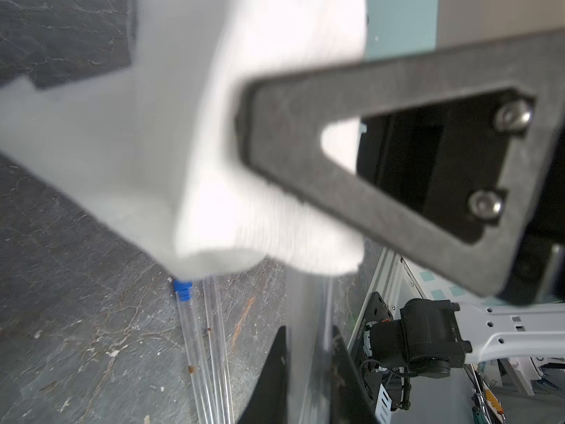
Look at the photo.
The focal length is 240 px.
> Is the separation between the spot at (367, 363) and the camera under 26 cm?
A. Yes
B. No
B. No
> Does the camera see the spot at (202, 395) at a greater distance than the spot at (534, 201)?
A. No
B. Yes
B. Yes
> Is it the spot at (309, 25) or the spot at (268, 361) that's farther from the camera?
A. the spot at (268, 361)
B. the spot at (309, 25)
A. the spot at (268, 361)
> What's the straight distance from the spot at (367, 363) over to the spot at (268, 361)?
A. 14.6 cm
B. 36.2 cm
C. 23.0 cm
B. 36.2 cm
